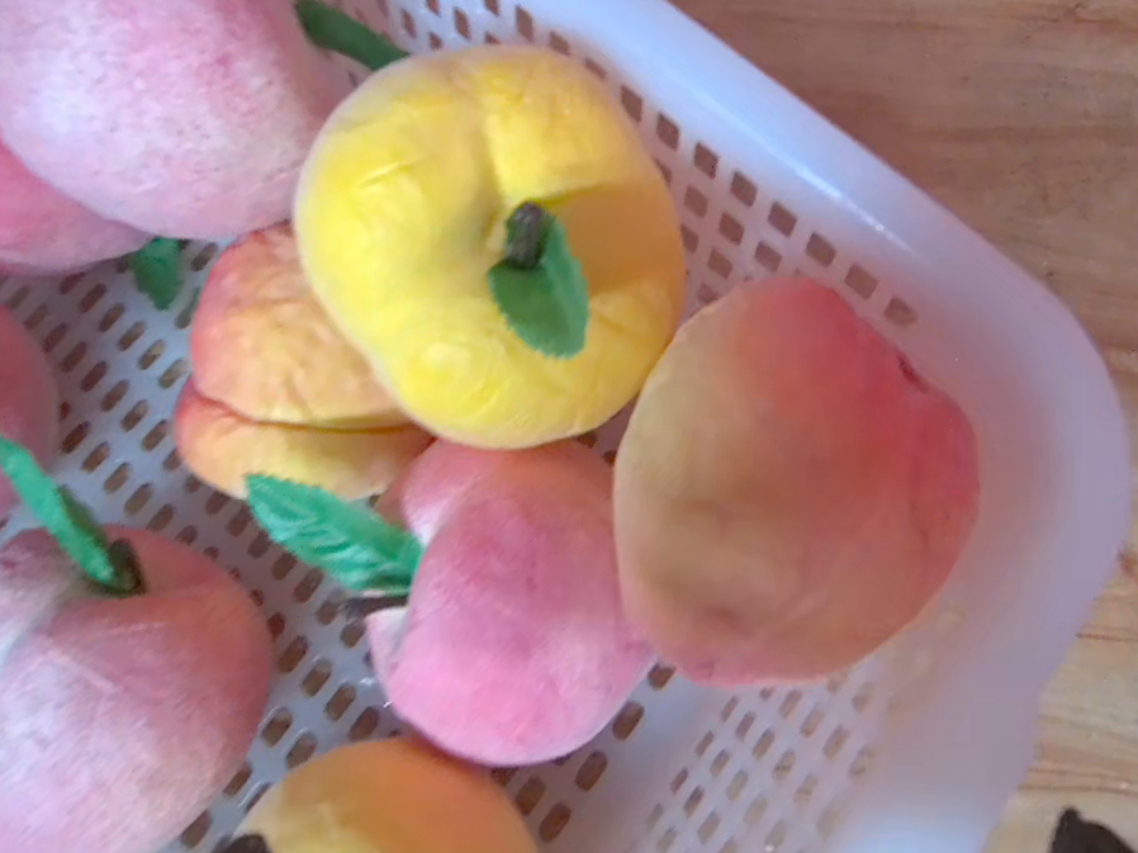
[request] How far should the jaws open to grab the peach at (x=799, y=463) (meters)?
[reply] Somewhere near 0.068 m.
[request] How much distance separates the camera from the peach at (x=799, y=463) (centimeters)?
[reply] It's roughly 14.3 cm from the lens.
